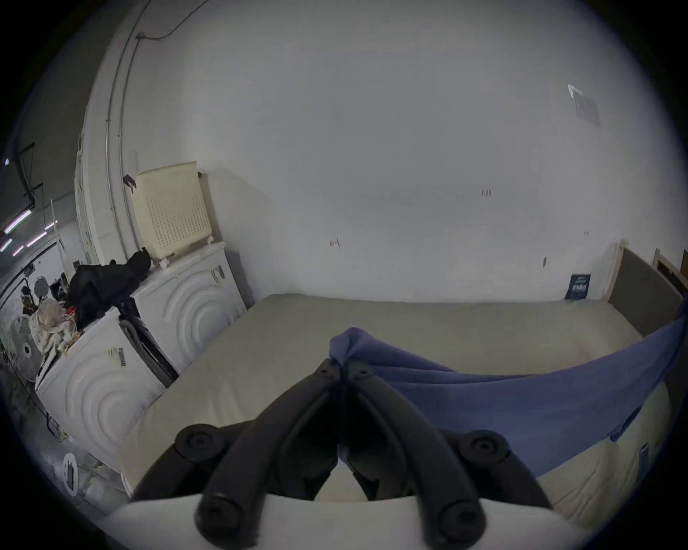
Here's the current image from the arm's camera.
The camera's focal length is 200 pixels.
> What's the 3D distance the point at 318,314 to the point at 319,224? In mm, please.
Around 393 mm
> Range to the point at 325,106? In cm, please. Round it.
Around 62 cm
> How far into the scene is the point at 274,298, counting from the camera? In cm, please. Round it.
Around 102 cm
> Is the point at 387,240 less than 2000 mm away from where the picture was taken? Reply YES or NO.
YES
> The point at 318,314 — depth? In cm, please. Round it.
Around 87 cm
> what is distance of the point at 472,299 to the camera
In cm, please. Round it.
Around 80 cm
